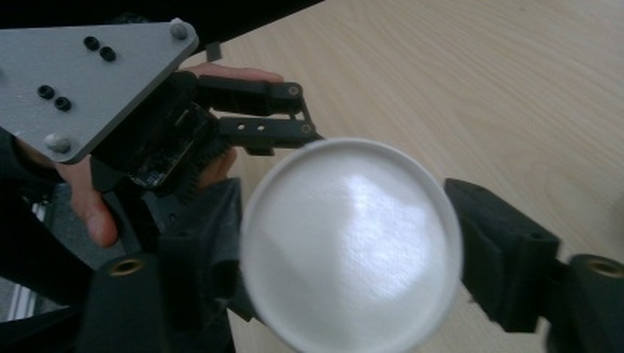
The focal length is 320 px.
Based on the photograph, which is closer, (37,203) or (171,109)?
(171,109)

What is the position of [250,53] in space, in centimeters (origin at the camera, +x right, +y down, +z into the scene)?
(-7.7, -15.7, 40.8)

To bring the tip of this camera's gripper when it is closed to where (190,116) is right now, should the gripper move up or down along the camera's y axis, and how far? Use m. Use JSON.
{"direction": "up", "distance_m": 0.036}

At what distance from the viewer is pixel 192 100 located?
0.16 metres

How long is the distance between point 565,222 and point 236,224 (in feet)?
0.77

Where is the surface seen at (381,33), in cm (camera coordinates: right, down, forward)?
(8.4, -17.1, 38.0)

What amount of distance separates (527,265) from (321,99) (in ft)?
0.94

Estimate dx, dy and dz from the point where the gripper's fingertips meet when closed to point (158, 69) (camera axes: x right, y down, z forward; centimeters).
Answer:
(-6.7, -4.7, 0.8)

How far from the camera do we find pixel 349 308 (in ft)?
0.26

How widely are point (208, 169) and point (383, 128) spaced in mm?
181

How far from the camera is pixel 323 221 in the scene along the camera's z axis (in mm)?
84

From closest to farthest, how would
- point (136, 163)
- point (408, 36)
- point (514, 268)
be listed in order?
point (514, 268) < point (136, 163) < point (408, 36)

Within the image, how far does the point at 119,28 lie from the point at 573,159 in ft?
0.98

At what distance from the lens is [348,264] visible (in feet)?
0.27

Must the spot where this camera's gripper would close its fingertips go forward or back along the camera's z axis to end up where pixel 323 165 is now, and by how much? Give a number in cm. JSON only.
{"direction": "back", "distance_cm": 2.5}

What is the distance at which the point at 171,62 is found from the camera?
0.405 ft

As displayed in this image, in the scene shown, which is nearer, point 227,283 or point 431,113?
point 227,283

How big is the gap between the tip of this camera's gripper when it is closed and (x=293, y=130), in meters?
0.06

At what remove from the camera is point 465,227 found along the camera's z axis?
0.277ft

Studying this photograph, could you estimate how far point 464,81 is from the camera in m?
0.31

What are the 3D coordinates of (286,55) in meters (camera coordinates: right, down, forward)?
(-0.031, -0.149, 0.392)

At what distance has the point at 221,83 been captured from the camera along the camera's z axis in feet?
0.54

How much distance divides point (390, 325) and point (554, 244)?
4.0cm

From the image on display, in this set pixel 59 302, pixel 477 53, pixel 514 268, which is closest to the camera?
pixel 514 268

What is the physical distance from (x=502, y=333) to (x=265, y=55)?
0.37 meters

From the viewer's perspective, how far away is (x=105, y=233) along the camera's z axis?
5.70 inches

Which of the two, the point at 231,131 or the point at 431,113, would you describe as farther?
the point at 431,113
